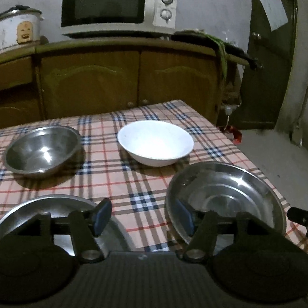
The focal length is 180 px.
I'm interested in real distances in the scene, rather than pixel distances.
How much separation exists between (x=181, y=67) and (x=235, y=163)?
0.456 m

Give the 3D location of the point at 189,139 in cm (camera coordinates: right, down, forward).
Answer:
(7.5, -3.1, 36.8)

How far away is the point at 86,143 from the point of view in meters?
0.395

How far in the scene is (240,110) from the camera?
151.2 centimetres

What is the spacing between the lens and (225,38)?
91.8 centimetres

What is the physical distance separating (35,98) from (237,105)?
1060 millimetres

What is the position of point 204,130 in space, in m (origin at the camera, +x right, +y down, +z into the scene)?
(0.147, -0.069, 0.496)

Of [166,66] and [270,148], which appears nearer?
[166,66]

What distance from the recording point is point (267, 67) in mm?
1318

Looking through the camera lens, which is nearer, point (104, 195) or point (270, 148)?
point (104, 195)

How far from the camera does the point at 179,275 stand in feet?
0.157

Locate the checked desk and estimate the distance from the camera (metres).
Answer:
(107, 166), 0.344 metres

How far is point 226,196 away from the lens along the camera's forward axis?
30.1 centimetres

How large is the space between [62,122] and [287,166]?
1.671 metres

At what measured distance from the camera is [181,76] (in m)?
0.667

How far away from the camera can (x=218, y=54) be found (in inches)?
24.19

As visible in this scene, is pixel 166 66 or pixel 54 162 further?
pixel 166 66

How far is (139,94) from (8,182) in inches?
21.68
